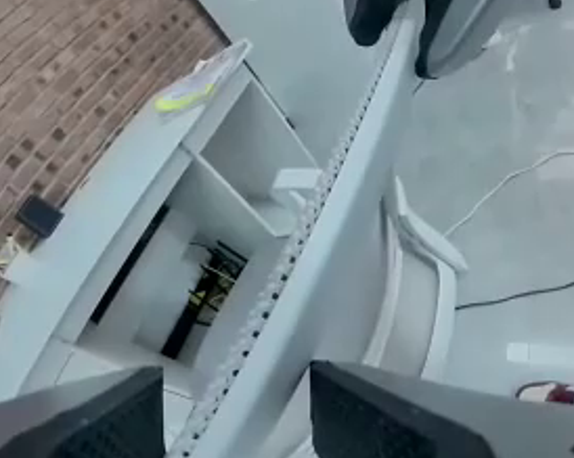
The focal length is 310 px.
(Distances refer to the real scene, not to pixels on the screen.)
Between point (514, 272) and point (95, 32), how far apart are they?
1.647 meters

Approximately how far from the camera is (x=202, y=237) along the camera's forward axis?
129.3 cm

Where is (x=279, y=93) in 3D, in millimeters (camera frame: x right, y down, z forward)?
(-27, -759, 1669)

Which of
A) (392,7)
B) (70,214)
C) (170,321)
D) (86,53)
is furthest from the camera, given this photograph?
(170,321)

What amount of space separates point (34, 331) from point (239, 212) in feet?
1.980

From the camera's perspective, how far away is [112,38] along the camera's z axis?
39.97 inches

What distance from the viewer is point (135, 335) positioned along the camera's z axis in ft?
3.493

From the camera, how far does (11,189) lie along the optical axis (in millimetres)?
795

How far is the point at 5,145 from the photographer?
0.764 metres

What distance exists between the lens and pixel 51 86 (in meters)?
0.860

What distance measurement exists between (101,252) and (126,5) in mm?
1167

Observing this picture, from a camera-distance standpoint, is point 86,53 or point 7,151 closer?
point 7,151

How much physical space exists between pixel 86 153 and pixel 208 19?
3.145ft

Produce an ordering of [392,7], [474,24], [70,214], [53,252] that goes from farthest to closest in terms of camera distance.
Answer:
[70,214], [53,252], [392,7], [474,24]

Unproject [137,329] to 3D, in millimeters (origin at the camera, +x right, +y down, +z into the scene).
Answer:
(-544, 384, 1067)

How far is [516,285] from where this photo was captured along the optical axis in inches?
31.03

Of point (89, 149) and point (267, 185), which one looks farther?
point (267, 185)

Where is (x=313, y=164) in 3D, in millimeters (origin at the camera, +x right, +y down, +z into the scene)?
(94, -226, 1097)

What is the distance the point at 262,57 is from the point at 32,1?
1.083 m

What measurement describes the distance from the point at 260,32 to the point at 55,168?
1109 millimetres

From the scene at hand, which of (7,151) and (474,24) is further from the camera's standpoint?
(7,151)

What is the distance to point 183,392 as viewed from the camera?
752mm

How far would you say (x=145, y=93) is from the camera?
45.63 inches
